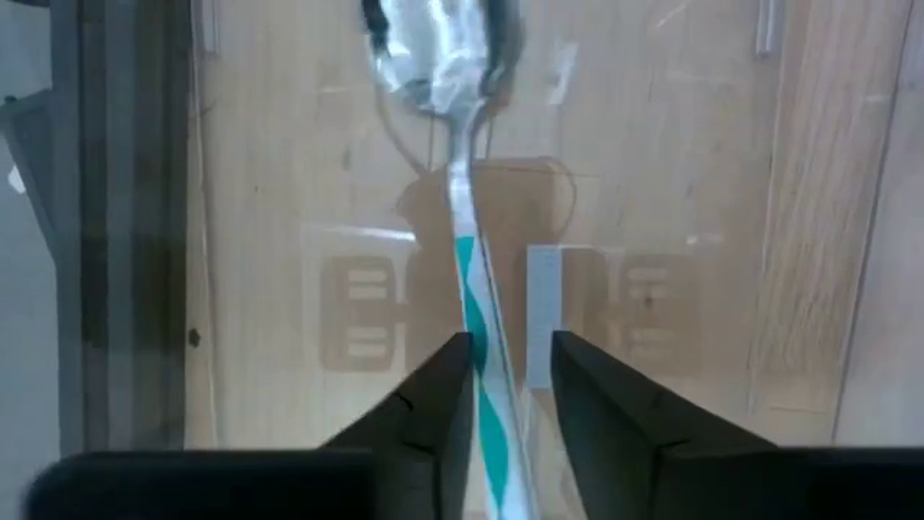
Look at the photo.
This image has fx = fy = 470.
How long is a straight line from the fingertips to the spoon at pixel (x=465, y=217), in mm?
33 mm
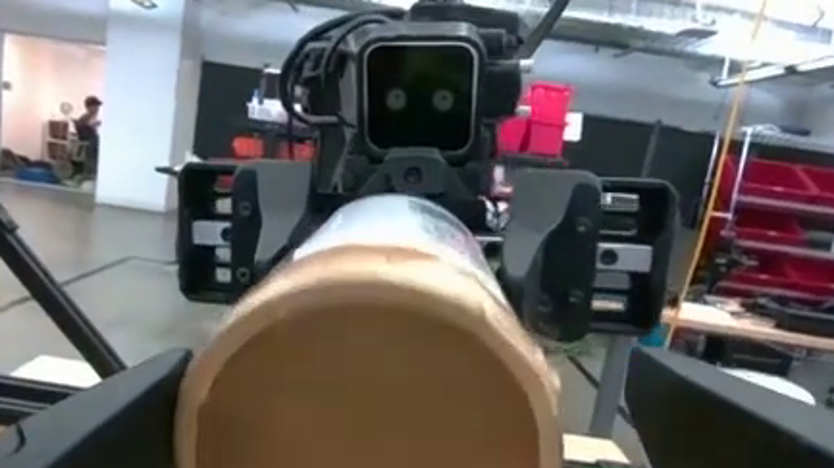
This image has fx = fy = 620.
How long is a straight line from the fingertips to the lid at pixel (x=366, y=405), in mm?
17 mm
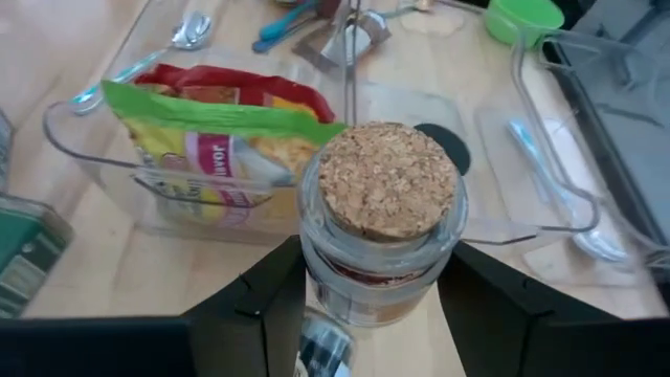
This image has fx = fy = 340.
How long is a straight line from the fingertips to the cork stopper at pixel (x=387, y=189), in mm?
44 mm
